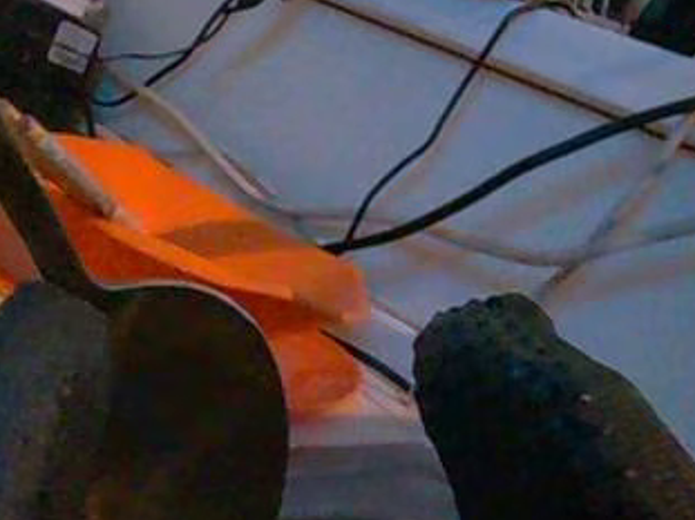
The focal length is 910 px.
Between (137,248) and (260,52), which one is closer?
(137,248)

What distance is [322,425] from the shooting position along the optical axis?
437 millimetres

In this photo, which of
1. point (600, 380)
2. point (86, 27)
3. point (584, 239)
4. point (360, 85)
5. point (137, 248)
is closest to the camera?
point (600, 380)

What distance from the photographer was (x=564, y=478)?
0.254ft

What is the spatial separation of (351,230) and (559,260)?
0.121 m

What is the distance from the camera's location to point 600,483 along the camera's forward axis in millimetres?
74

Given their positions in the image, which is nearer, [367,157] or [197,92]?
[367,157]

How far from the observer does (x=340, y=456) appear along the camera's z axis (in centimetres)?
41.3

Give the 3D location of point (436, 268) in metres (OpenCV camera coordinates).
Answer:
(0.052, 0.006, 0.562)

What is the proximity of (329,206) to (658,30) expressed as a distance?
22.4 cm

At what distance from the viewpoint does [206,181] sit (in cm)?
64.4

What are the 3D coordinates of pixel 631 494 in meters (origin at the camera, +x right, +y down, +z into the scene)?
(0.021, 0.018, 0.072)

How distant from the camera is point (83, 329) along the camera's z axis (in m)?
0.087

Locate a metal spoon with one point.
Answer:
(164, 420)

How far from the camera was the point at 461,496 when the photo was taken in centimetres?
9.4

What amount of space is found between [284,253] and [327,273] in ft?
0.099

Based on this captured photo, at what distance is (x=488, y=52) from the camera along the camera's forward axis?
1.786ft
